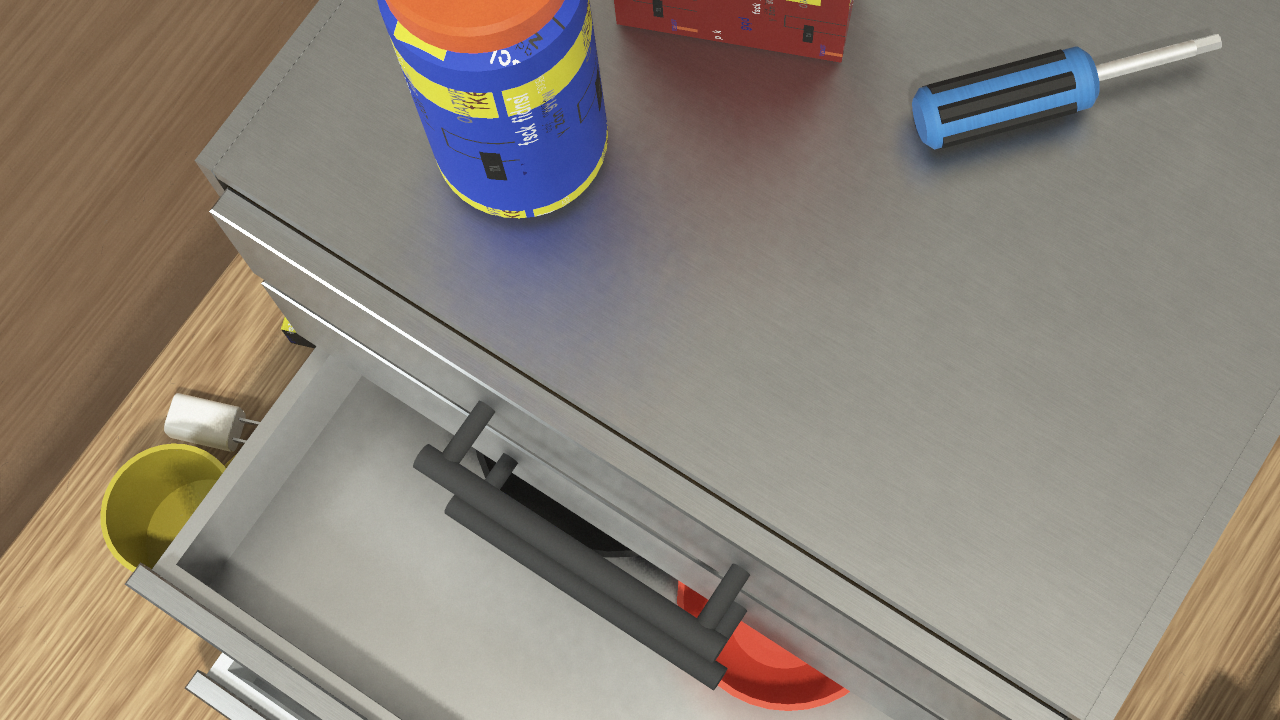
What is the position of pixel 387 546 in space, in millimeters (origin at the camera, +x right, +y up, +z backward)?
(-124, -92, -900)

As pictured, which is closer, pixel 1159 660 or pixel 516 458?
pixel 516 458

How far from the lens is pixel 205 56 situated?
2.042 meters

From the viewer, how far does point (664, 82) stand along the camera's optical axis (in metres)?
0.697

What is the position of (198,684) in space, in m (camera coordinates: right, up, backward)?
(-0.237, -0.174, -0.980)

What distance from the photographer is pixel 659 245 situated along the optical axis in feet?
2.223

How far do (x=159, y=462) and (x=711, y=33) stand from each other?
49.3 cm

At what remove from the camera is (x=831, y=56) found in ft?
2.271

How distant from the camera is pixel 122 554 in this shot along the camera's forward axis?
1.015m

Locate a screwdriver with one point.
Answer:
[1028,91]

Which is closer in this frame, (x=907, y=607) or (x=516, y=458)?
(x=907, y=607)

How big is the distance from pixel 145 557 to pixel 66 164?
3.443ft

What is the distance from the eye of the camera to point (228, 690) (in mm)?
984

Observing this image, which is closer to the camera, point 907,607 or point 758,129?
point 907,607

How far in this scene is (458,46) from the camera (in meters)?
0.550

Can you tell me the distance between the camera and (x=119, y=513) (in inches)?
40.75

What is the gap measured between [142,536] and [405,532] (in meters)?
0.250

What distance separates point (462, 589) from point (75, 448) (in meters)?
1.140
